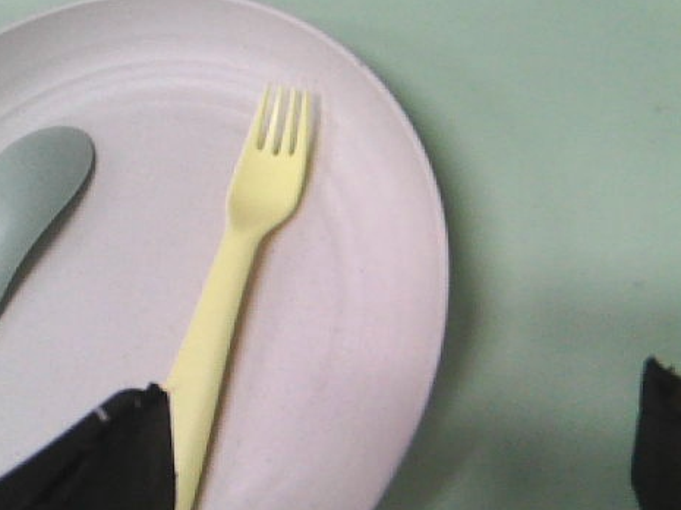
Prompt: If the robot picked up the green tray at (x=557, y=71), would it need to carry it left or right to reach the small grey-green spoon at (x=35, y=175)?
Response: left

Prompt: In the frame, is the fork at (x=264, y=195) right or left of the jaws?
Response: left

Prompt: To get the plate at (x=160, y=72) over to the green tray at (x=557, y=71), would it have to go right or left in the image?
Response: right

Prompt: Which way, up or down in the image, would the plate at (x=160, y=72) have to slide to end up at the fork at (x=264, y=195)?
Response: down

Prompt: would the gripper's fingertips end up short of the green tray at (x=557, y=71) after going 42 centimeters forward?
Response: no

